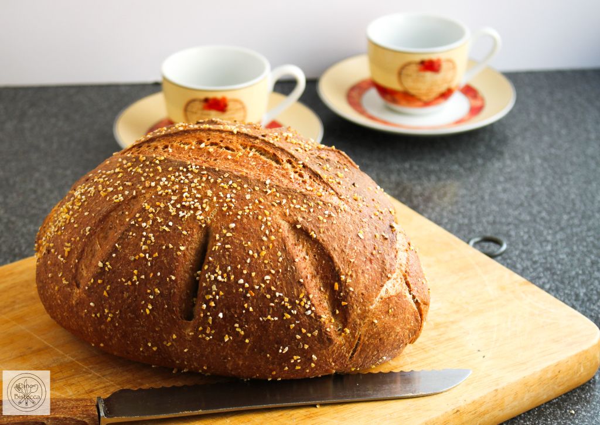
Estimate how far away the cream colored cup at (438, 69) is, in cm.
85.5
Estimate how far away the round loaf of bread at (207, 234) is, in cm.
59.7
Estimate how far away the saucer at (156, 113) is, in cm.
84.5
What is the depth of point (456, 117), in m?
0.885
